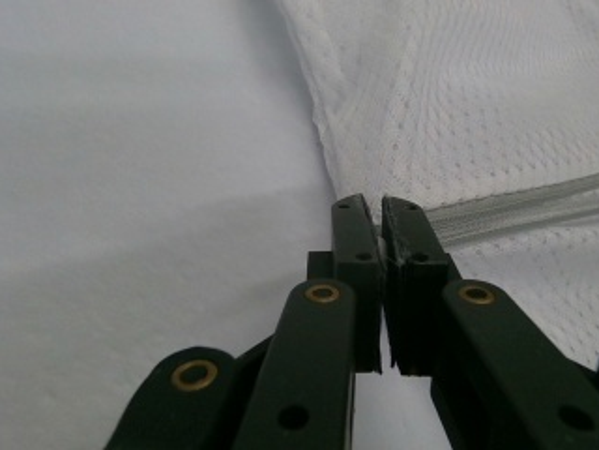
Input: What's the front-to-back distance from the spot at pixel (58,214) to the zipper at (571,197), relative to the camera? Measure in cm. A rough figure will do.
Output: ~8 centimetres.
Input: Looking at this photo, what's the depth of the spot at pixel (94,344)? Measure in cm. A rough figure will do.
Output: ~11 centimetres.
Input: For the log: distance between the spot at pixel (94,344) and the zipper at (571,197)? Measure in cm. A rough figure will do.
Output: ~22 centimetres.
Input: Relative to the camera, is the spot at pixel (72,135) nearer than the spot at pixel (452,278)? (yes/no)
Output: No.
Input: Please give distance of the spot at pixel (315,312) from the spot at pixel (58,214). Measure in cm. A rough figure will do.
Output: ~9 centimetres.
